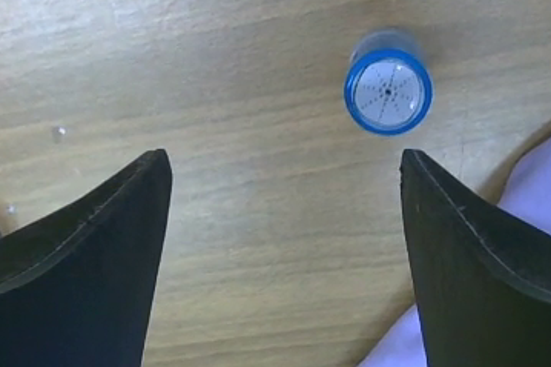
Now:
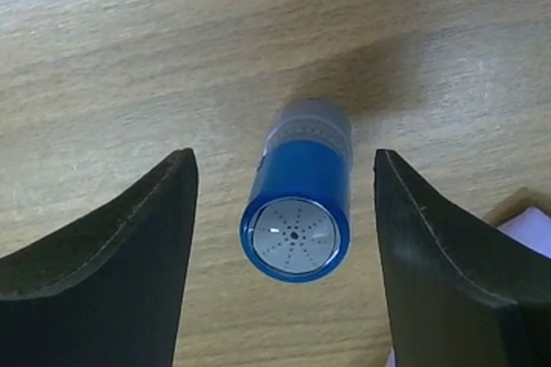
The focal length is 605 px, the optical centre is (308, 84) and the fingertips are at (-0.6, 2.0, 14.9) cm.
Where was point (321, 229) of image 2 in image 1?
[410, 86]
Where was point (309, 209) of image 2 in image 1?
[401, 70]
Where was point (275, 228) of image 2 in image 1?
[373, 85]
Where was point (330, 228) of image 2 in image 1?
[417, 85]
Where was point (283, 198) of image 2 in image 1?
[380, 62]
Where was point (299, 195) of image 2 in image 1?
[393, 58]
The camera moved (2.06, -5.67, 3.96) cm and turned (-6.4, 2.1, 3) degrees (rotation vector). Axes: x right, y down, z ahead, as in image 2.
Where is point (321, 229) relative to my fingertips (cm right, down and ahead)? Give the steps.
Match in image 1: (410, 86)
Lens distortion: small
With the camera's turn undone = (410, 86) rotated by (6.4, -2.1, -3) degrees = (386, 14)
Shift in y = 14 - 229 = -215 px
Pixels from centre = 14 - 84 = -70 px
Depth = (focal length * move down - pixels from centre * move ahead) / shift = (605 * (-5.67) - (-70) * 3.96) / (-215) = (-3430.35 - (-277.2)) / (-215) = -3153.15 / (-215) = 14.7 cm
Right of the camera = (x - centre x) * depth / focal length = (321 - 308) * 14.7 / 605 = 0.3 cm
Down from the camera = (y - centre y) * depth / focal length = (229 - 84) * 14.7 / 605 = 3.5 cm
From the fingertips = (right, down, depth) - fingertips = (0.3, 3.5, 14.7) - (-0.6, 2.0, 14.9) = (0.9, 1.5, -0.2) cm
Between the fingers? yes
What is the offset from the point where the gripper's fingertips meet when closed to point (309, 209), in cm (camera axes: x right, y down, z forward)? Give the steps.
Match in image 1: (401, 70)
Lens distortion: small
With the camera's turn undone = (401, 70) rotated by (6.4, -2.1, -3) degrees = (377, -2)
Shift in y = -2 - 209 = -211 px
Pixels from centre = -2 - 84 = -86 px
Depth = (focal length * move down - pixels from centre * move ahead) / shift = (605 * (-5.67) - (-86) * 3.96) / (-211) = (-3430.35 - (-340.56)) / (-211) = -3089.79 / (-211) = 14.6 cm
Right of the camera = (x - centre x) * depth / focal length = (309 - 308) * 14.6 / 605 = 0.0 cm
Down from the camera = (y - centre y) * depth / focal length = (209 - 84) * 14.6 / 605 = 3.0 cm
From the fingertips = (right, down, depth) - fingertips = (0.0, 3.0, 14.6) - (-0.6, 2.0, 14.9) = (0.6, 1.0, -0.3) cm
Between the fingers? yes
